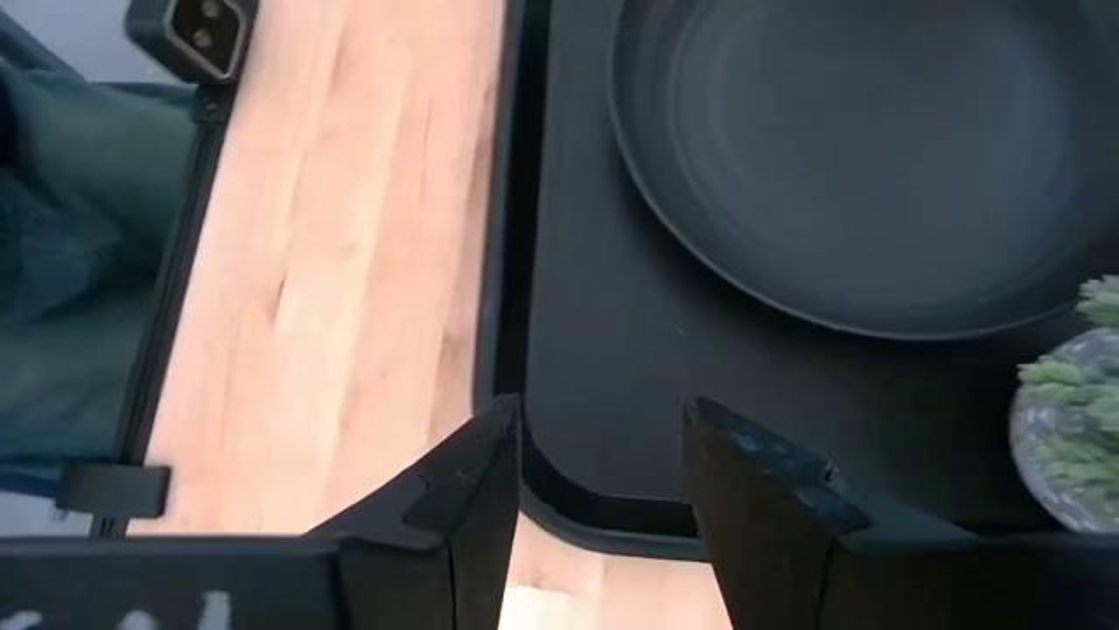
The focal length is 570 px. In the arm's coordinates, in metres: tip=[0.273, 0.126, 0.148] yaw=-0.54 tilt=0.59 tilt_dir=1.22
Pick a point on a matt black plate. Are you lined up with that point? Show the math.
Matt black plate: pixel (868, 140)
Spot straight below the gripper: (620, 432)
Offset right in the picture: about 0.123 m
Offset up in the picture: about 0.137 m
Picture right, in the arm's axes = (cos(yaw), sin(yaw)) = (cos(-0.54), sin(-0.54)) = (0.858, -0.514)
Picture up, in the arm's axes = (-sin(yaw), cos(yaw)) = (0.514, 0.858)
Move = offset right * picture right + offset up * picture up = 0.123 * (0.858, -0.514) + 0.137 * (0.514, 0.858) = (0.176, 0.054) m
Goal = tip + move = (0.273, 0.126) + (0.176, 0.054) = (0.449, 0.180) m
Length of the move = sqrt(0.176^2 + 0.054^2) = 0.184 m
Lined up (within 0.02 m)? 0.184 >= 0.02, so no
